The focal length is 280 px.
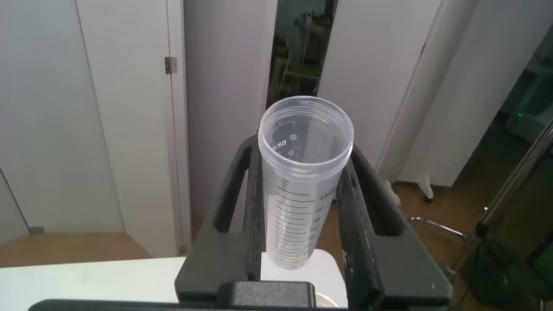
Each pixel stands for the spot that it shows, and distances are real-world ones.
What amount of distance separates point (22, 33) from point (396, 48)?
129.8cm

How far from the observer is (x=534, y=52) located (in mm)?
1380

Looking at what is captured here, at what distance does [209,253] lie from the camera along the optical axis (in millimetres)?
74

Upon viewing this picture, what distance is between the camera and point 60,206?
1200 millimetres

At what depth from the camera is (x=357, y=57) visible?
118.6 centimetres

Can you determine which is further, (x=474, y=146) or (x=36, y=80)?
(x=474, y=146)

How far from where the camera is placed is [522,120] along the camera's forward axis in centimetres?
301.3

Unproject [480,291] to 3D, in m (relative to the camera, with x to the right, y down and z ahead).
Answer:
(0.872, 0.562, 1.172)

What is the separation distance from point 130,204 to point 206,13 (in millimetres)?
806

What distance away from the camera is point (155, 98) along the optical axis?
2.529 feet

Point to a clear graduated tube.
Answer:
(302,185)

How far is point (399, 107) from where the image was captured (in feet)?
4.16

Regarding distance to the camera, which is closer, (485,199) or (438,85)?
(438,85)

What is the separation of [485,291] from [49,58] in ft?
6.05

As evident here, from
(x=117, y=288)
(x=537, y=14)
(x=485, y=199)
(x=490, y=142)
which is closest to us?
(x=117, y=288)

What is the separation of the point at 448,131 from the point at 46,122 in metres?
1.95

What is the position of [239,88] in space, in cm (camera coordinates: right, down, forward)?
(-11.4, -23.0, 92.1)

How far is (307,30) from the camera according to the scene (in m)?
2.42
